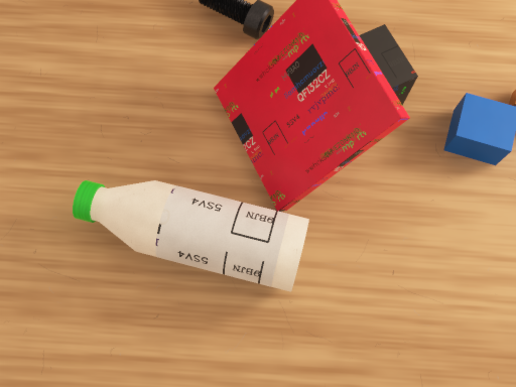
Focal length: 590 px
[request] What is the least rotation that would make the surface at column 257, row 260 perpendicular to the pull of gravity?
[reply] ~36 deg
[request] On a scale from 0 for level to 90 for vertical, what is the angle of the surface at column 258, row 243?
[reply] ~11 deg
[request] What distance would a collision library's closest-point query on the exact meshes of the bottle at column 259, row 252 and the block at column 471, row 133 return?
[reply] ~14 cm
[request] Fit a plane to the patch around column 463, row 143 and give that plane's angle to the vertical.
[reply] ~0 deg
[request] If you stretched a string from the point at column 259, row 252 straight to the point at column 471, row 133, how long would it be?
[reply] ~19 cm
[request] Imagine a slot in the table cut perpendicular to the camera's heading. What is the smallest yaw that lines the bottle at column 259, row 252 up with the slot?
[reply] ~15 deg
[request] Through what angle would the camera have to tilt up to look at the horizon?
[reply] ~72 deg
